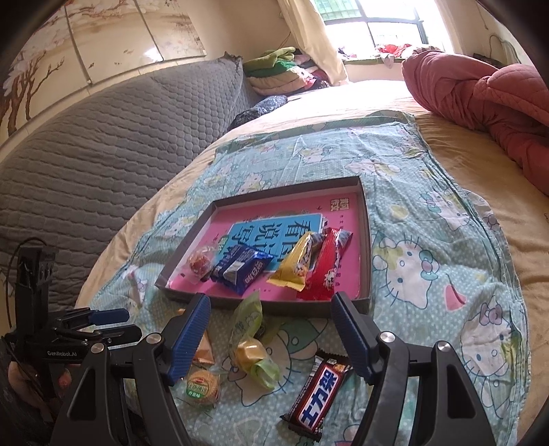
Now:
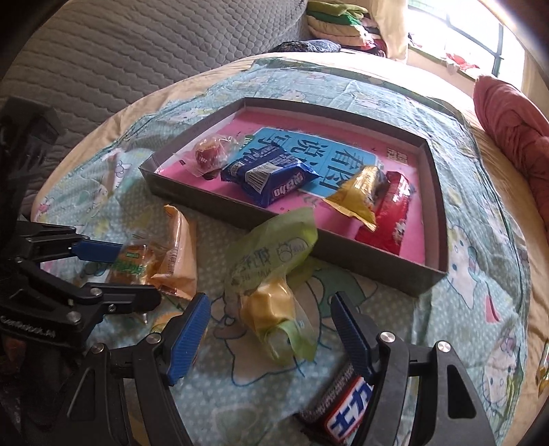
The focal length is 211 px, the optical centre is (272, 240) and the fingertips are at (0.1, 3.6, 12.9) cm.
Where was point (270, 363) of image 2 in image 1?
[263, 389]
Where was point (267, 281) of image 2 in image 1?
[243, 340]
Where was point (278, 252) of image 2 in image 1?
[246, 322]
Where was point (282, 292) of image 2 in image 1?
[254, 344]
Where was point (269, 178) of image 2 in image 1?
[237, 274]
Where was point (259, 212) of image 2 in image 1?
[235, 300]
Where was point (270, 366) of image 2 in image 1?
[264, 391]
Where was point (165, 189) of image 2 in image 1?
[177, 296]
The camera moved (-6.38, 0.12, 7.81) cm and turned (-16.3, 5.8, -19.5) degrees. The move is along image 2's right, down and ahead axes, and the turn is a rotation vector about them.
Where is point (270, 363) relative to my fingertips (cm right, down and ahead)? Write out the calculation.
Match in image 1: (263, 389)
Lens distortion: too large to triangulate
Estimated depth ≈ 11.5 cm
Right of the camera ≈ -0.1 cm
Down from the camera ≈ 7.7 cm
From the fingertips = (right, down, depth) - fingertips = (-0.1, 7.7, 11.5) - (0.1, 3.6, 12.9) = (-0.2, 4.1, -1.4) cm
Between the fingers? no
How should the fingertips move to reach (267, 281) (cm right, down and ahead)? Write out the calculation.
Match in image 1: (243, 340)
Lens distortion: too large to triangulate
Estimated depth ≈ 11.5 cm
Right of the camera = (x - centre x) * depth / focal length = (267 - 272) * 11.5 / 211 = -0.3 cm
Down from the camera = (y - centre y) * depth / focal length = (281 - 240) * 11.5 / 211 = 2.2 cm
From the fingertips = (right, down, depth) - fingertips = (-0.3, 2.2, 11.5) - (0.1, 3.6, 12.9) = (-0.4, -1.4, -1.4) cm
Between the fingers? maybe
